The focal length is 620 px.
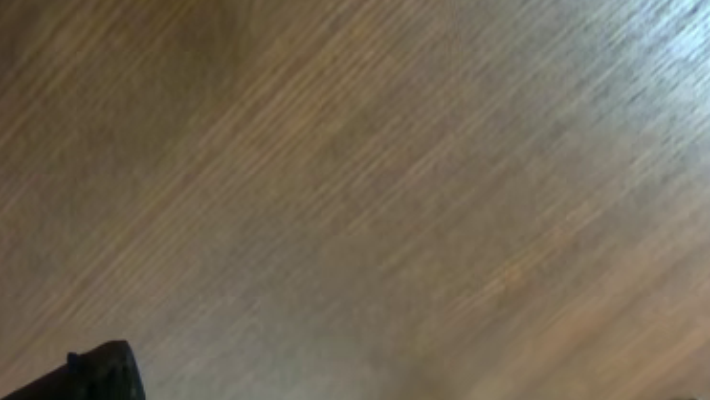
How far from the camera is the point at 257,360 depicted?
252 mm

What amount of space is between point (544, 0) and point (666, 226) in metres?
0.108

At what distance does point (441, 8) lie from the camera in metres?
0.177

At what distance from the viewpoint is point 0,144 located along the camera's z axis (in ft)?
0.642

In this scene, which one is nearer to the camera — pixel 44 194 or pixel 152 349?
pixel 44 194

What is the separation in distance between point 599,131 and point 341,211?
0.303ft

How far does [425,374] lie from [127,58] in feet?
0.549

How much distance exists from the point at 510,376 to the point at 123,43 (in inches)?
7.82

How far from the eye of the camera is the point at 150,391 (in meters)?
0.257

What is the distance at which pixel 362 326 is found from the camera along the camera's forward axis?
245mm

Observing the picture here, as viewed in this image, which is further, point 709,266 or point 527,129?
point 709,266

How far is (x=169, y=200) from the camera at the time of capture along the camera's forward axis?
0.686ft

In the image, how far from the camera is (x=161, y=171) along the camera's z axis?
0.667 ft

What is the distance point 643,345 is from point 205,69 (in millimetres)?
213

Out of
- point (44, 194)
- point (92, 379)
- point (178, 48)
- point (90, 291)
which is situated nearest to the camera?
point (92, 379)

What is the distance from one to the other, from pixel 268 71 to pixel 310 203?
0.048 m

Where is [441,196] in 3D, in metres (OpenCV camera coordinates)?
(0.030, -0.001, 0.214)

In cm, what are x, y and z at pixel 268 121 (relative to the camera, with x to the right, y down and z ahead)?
(-2.6, -2.4, 19.5)

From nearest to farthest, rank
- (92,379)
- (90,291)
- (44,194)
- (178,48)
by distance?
(92,379)
(178,48)
(44,194)
(90,291)

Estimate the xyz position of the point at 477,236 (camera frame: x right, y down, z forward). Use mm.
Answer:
(45, 13, 224)

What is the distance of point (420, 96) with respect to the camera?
0.630ft

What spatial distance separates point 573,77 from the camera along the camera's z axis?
0.190 metres

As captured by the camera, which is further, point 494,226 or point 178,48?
point 494,226
